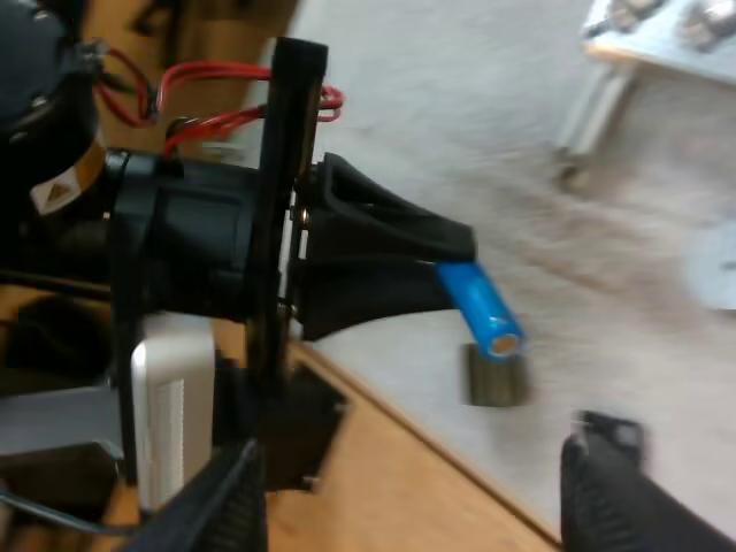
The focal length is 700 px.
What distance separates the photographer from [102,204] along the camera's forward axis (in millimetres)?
257

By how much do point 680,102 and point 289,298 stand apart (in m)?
0.313

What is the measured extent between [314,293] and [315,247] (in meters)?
0.024

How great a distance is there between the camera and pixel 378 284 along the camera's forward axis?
29.7cm

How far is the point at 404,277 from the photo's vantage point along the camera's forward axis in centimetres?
30.3

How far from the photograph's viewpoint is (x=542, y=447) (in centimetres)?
47.0

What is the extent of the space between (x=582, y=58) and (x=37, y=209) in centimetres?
40.3

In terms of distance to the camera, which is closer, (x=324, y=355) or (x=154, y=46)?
(x=324, y=355)

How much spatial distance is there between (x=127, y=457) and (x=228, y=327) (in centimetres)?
48.3

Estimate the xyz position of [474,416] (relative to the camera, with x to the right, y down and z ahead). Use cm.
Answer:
(7.1, 9.5, 50.9)

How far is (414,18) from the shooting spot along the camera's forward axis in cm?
63.1

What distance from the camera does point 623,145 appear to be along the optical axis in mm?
474

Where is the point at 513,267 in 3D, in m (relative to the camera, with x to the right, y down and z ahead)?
(0.100, -0.014, 0.512)

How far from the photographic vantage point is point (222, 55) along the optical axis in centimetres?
228.5

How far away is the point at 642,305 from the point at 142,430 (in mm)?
324

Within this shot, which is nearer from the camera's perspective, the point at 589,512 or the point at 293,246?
the point at 589,512

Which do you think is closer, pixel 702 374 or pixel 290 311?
pixel 290 311

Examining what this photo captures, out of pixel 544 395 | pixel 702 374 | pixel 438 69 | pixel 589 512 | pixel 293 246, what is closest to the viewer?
pixel 589 512

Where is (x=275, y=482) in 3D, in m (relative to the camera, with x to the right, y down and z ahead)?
(-0.084, 0.162, 0.580)

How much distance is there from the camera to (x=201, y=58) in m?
2.354

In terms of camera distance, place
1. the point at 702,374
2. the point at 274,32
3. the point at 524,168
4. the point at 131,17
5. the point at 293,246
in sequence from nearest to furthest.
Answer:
the point at 293,246, the point at 702,374, the point at 524,168, the point at 274,32, the point at 131,17

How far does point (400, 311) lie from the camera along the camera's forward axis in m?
0.300

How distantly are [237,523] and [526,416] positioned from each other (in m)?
0.407
